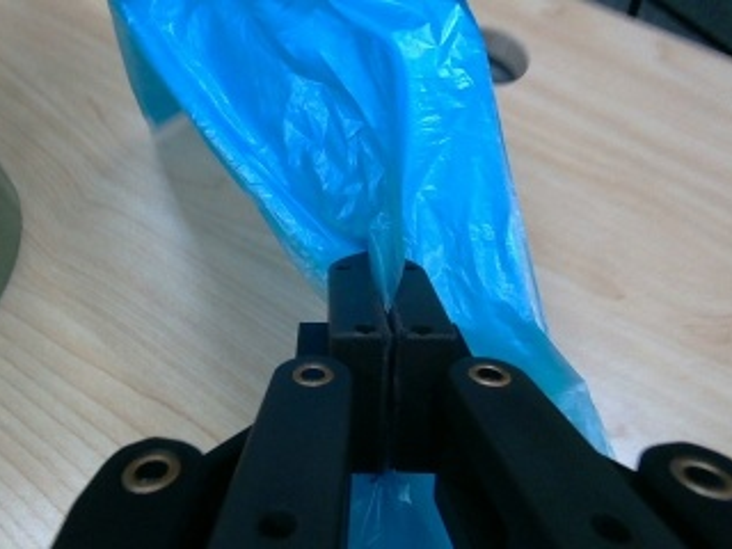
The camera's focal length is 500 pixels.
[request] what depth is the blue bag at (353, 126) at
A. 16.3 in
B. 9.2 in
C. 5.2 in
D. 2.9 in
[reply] C
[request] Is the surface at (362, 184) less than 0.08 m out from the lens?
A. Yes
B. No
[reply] B
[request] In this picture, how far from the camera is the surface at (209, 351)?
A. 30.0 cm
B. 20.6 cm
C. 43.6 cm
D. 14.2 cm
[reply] B
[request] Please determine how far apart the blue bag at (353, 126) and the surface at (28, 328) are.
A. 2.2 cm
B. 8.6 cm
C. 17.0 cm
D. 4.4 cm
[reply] C
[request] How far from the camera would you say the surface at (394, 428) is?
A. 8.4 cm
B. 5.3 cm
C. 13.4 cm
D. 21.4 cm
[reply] A
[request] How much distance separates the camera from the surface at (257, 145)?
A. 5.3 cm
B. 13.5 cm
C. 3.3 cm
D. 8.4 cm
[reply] B
